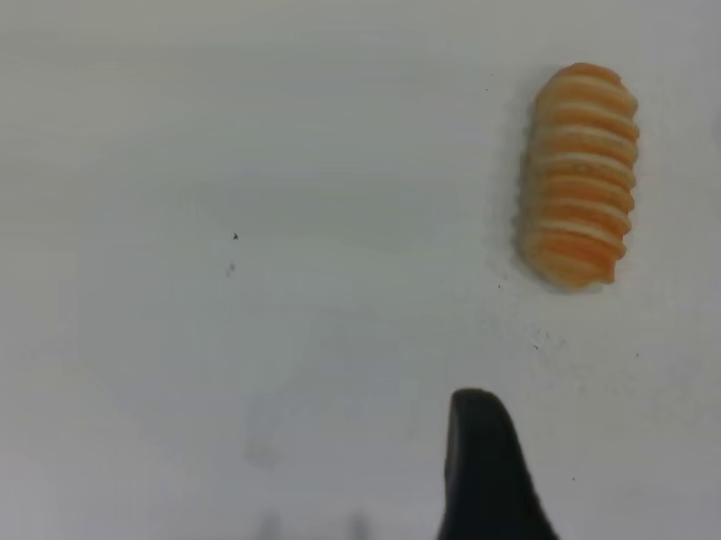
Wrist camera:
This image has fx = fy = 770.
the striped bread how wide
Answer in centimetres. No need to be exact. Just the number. 6
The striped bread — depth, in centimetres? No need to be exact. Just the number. 47
